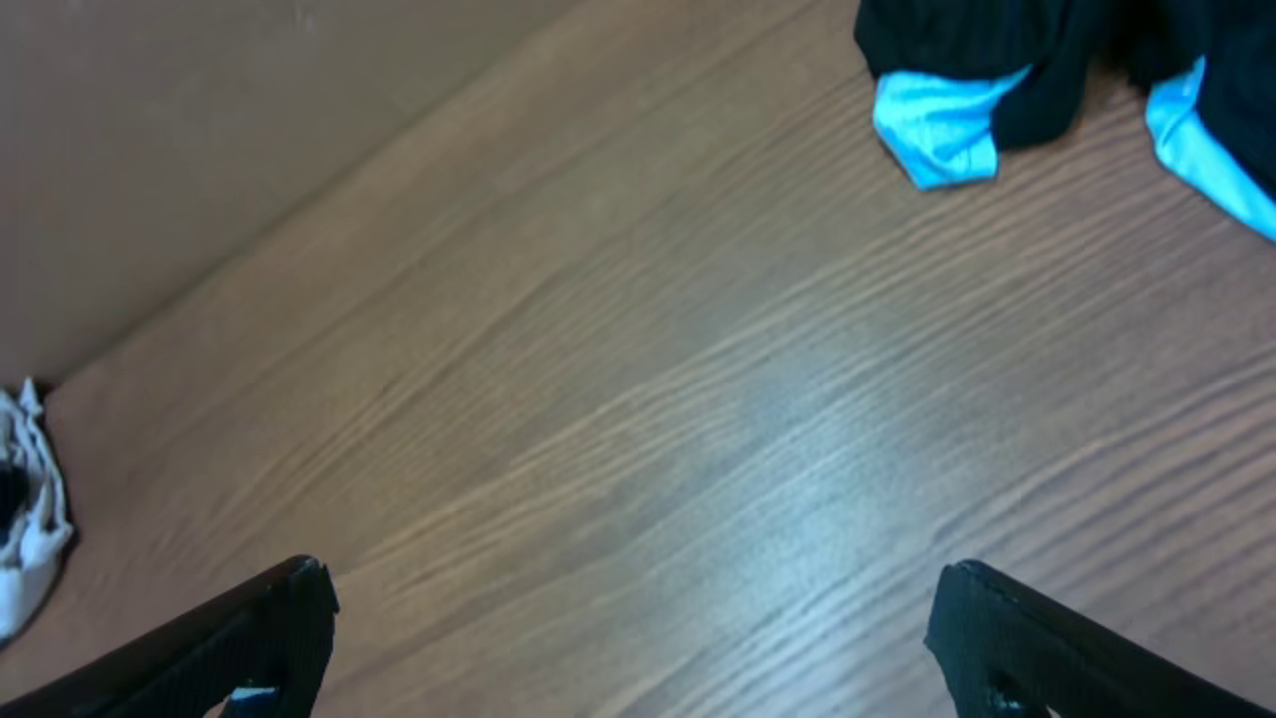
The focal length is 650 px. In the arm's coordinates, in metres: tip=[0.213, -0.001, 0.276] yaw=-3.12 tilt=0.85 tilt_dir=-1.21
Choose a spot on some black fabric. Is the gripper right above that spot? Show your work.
Black fabric: pixel (1239, 86)
Going straight down, the gripper lands at: (825, 599)
Error right in the picture ≈ 0.235 m
Error up in the picture ≈ 0.253 m
Picture right, in the arm's axes = (cos(yaw), sin(yaw)) = (cos(-3.12), sin(-3.12)) = (-1.000, -0.022)
Picture up, in the arm's axes = (-sin(yaw), cos(yaw)) = (0.022, -1.000)
Move = error right × picture right + error up × picture up = 0.235 × (-1.000, -0.022) + 0.253 × (0.022, -1.000) = (-0.229, -0.258) m
Goal = tip + move = (0.213, -0.001) + (-0.229, -0.258) = (-0.016, -0.259) m
Distance to move = √((-0.229)² + (-0.258)²) = 0.345 m
Lined up (within 0.02 m)? 0.345 ≥ 0.02, so no
